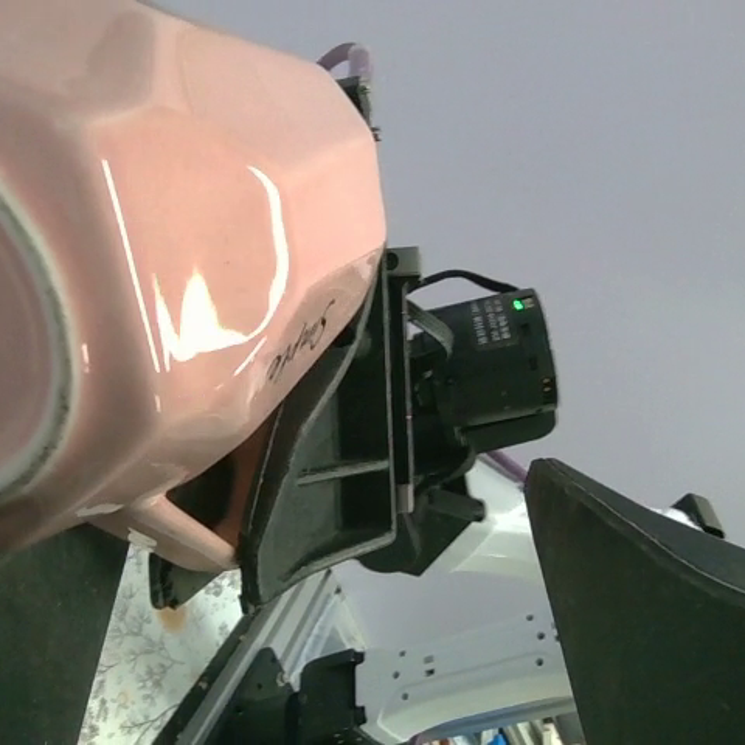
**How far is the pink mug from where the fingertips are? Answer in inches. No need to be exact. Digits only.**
4

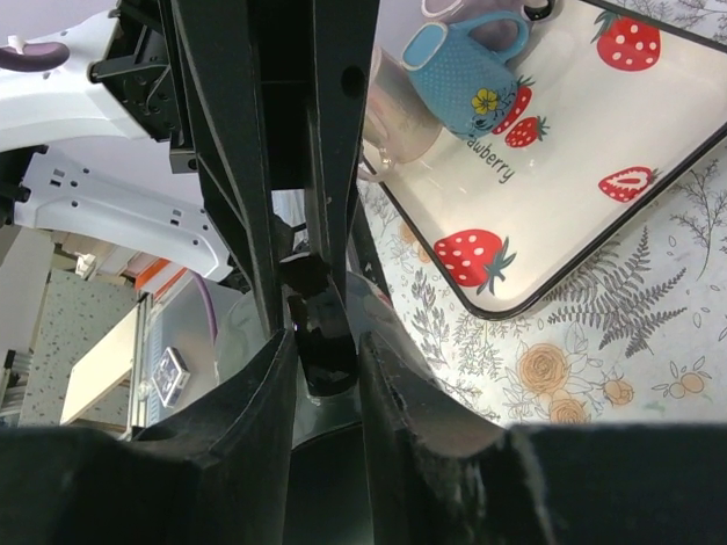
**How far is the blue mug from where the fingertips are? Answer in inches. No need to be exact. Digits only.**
15

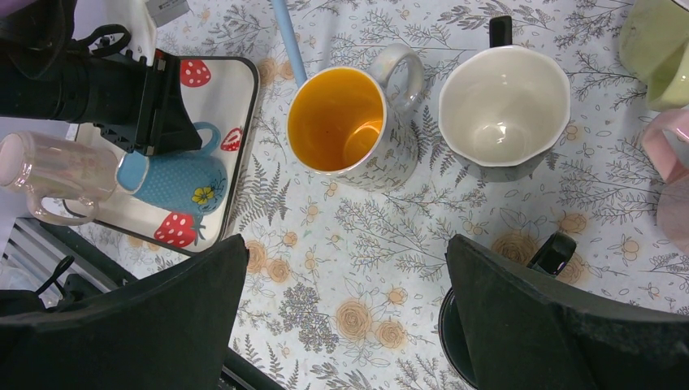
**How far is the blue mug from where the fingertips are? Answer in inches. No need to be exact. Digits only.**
12

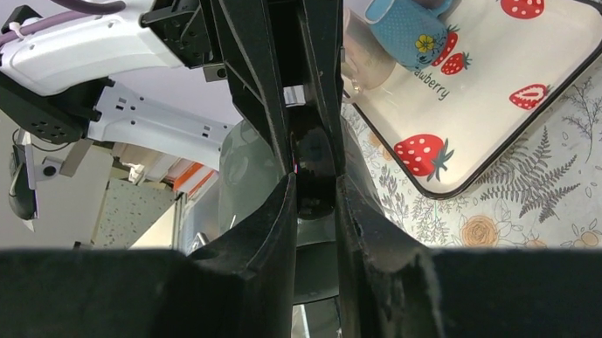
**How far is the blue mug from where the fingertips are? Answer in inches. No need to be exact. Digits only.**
16

